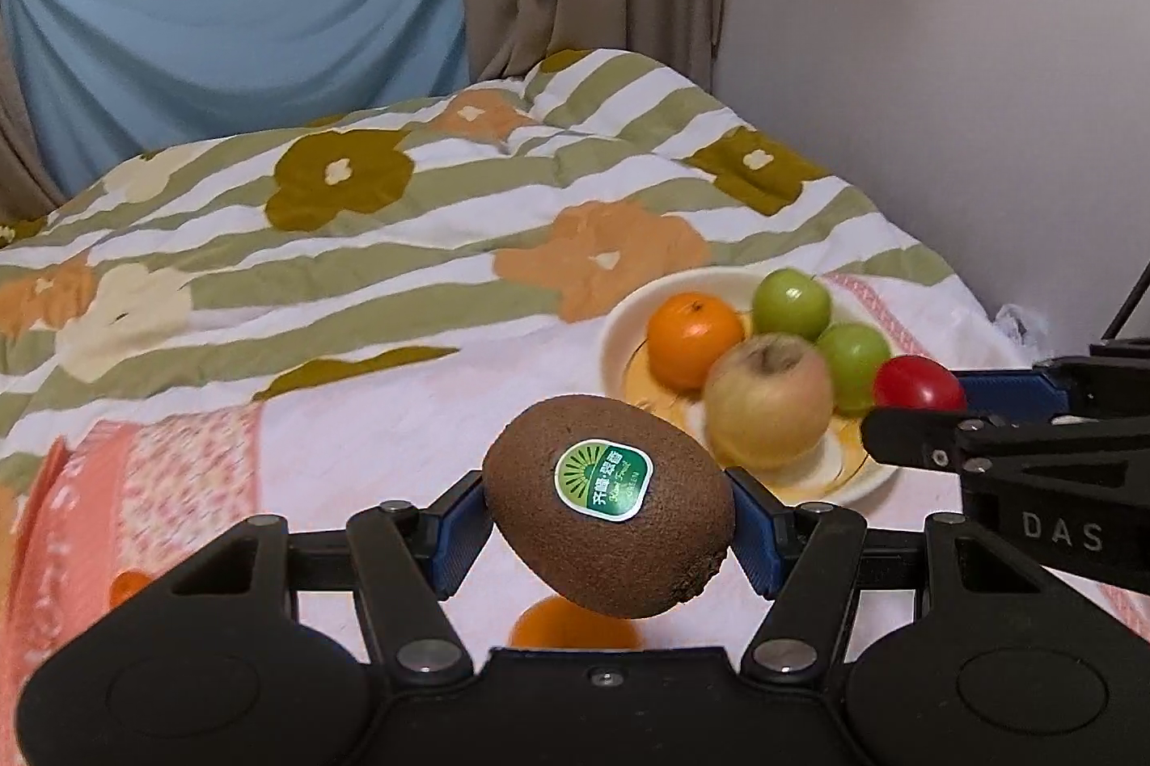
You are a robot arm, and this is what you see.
Euclidean distance the yellow-red apple seen at (768, 403) to the plate seen at (619, 342) - 117 mm
camera-to-brown kiwi distance - 121 mm
the plate depth value - 377 mm
deeper object, the pink floral cloth vs the loose orange - the pink floral cloth
